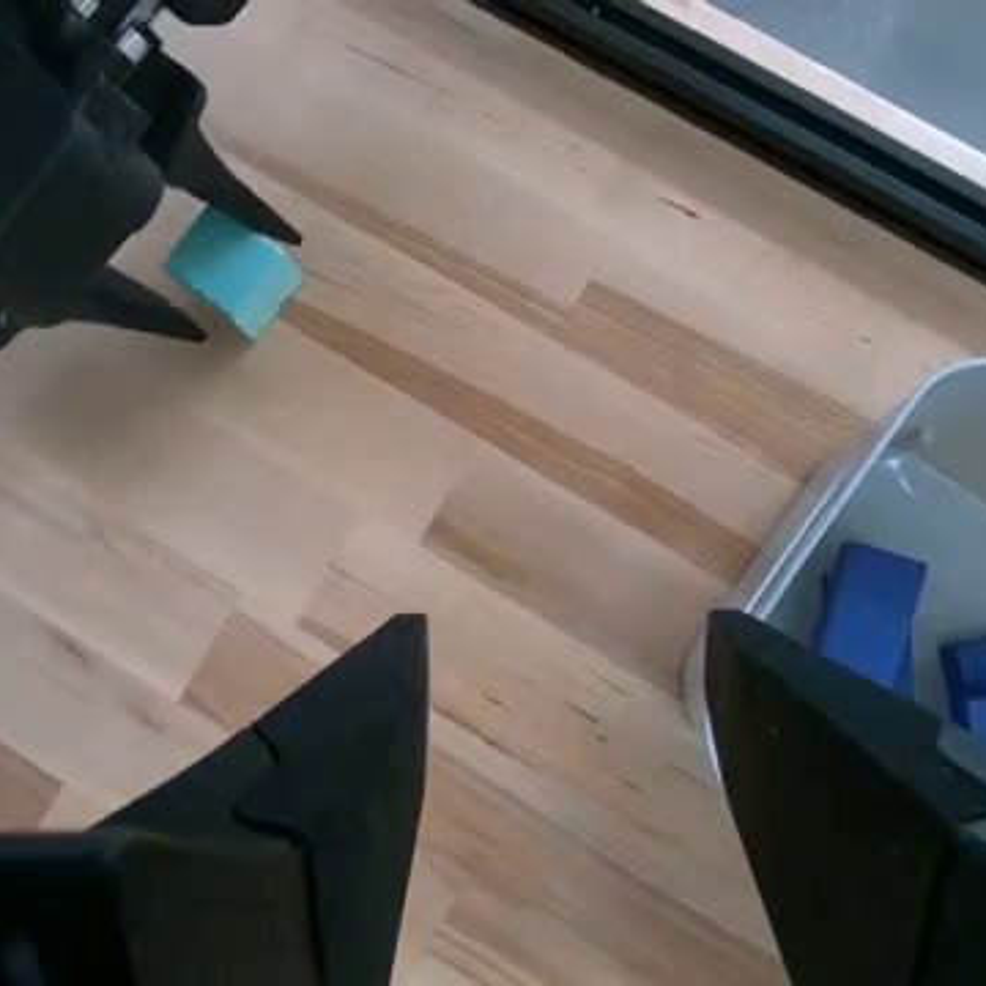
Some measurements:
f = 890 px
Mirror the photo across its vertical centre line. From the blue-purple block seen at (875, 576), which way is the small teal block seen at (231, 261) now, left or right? Right
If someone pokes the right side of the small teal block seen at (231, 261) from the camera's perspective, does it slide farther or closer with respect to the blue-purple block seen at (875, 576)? Farther
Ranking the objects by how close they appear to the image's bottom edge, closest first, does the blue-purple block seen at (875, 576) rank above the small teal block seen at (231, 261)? Yes
